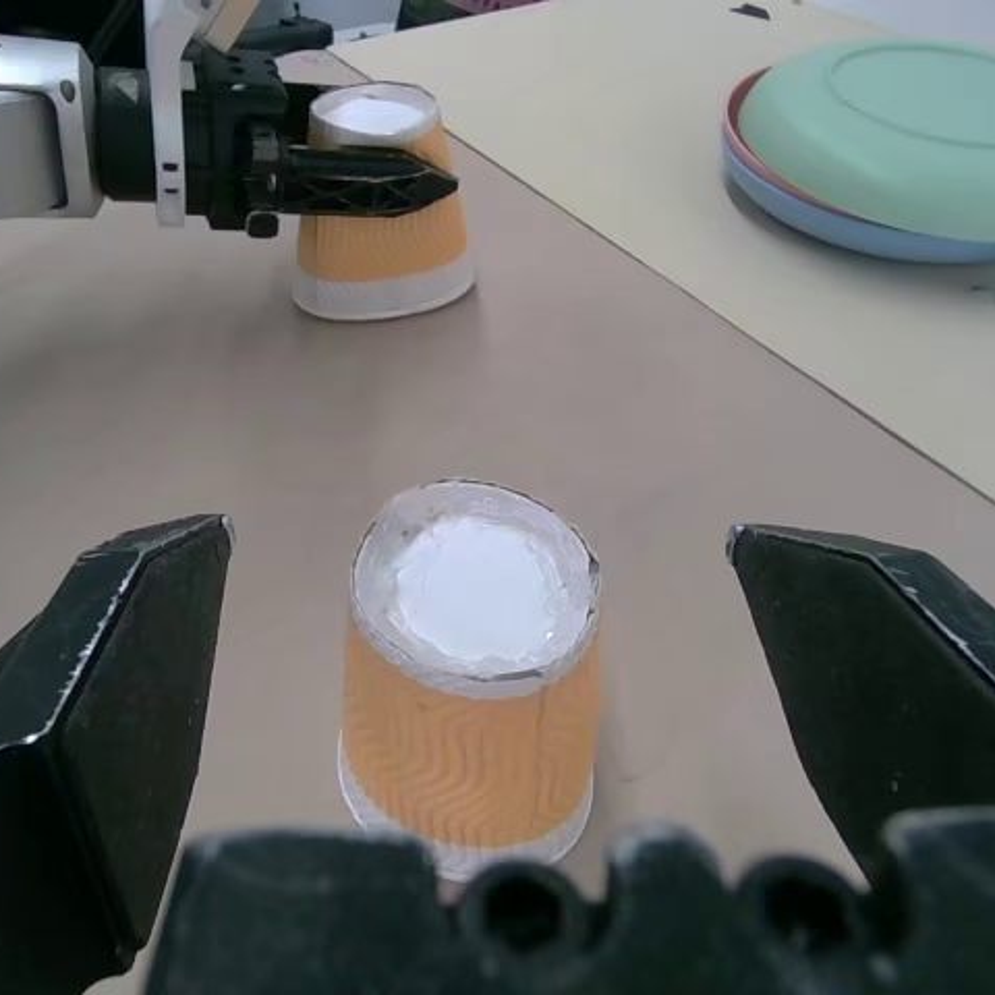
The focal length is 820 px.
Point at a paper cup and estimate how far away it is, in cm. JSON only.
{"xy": [471, 641], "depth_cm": 16.9}
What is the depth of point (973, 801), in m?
0.062
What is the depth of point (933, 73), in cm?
43.6
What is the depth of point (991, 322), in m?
0.385
